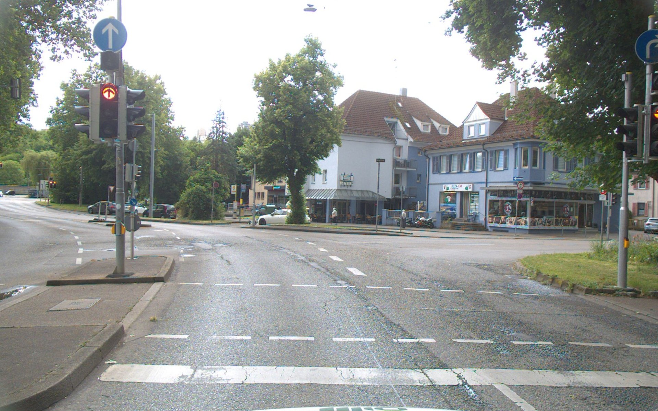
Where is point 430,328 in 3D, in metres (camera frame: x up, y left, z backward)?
(-1.52, -1.21, -6.96)

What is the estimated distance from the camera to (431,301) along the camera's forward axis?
8.97 m

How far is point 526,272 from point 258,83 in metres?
25.0

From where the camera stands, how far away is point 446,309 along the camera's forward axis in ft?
27.5

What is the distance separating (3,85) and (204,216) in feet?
53.4

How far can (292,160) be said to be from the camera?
36847 mm

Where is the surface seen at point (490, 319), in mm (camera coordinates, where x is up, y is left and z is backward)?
(-1577, -2192, -7776)

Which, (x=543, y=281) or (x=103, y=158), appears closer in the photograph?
(x=543, y=281)

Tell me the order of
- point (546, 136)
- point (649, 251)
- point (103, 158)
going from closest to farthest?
point (546, 136), point (649, 251), point (103, 158)

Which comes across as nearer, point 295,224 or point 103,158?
point 295,224

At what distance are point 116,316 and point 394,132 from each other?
5732 cm

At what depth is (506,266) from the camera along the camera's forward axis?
15.7m

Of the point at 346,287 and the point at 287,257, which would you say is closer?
the point at 346,287

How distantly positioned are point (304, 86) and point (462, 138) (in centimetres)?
2149

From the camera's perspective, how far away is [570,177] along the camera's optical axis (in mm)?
15799

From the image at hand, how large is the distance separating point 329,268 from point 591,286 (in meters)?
5.70

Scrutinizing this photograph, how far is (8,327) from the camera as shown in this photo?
663cm

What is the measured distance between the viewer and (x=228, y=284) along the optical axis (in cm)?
1026

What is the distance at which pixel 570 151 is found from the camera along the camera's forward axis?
15.6m

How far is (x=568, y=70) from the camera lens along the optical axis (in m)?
16.5

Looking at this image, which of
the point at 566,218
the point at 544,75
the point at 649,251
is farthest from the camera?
the point at 566,218

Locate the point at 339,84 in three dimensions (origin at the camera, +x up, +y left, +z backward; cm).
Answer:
(703, -32, -3474)

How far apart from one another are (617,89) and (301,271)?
27.1 ft
